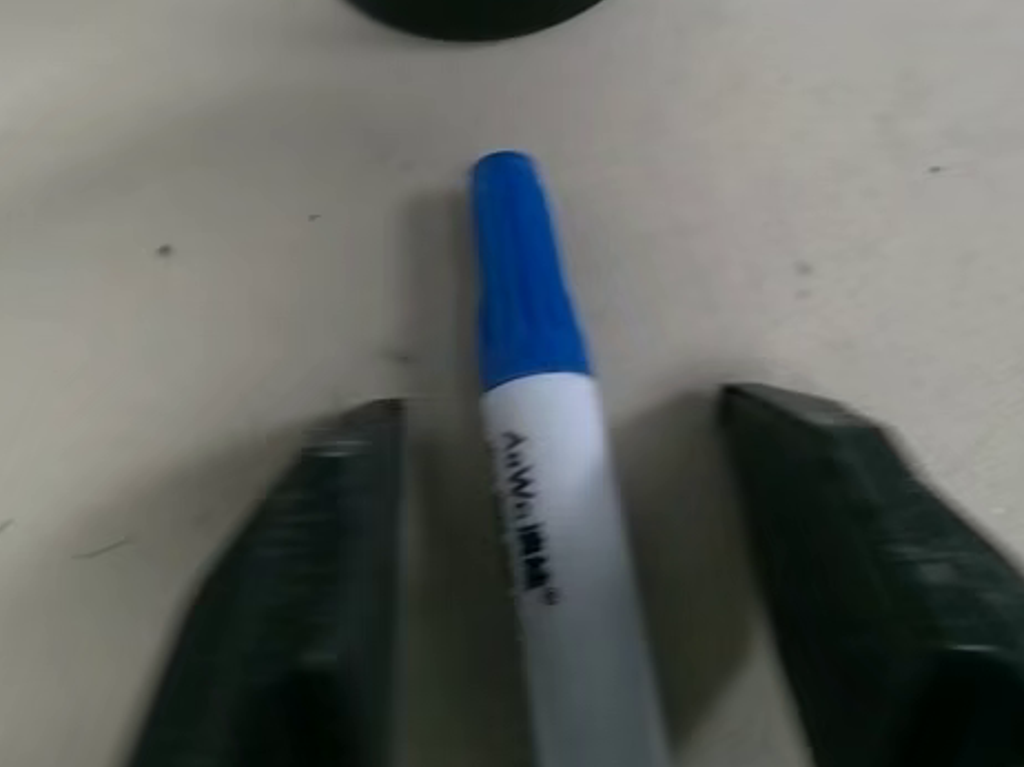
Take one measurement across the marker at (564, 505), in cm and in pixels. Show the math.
Physical size ≈ 1.3 cm
Opposite edges: (503, 513), (619, 499)
Apparent size = √((619 - 503)² + (513 - 499)²) = 117 px
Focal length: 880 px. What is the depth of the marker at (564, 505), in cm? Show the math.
Depth = focal length × physical size / apparent size = 880 × 1.3 / 117 = 9.8 cm
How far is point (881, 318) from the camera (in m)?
0.11
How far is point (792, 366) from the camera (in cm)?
11.2
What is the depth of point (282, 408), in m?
0.11
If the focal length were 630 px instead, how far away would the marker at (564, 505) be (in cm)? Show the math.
Depth = focal length × physical size / apparent size = 630 × 1.3 / 117 = 7.0 cm
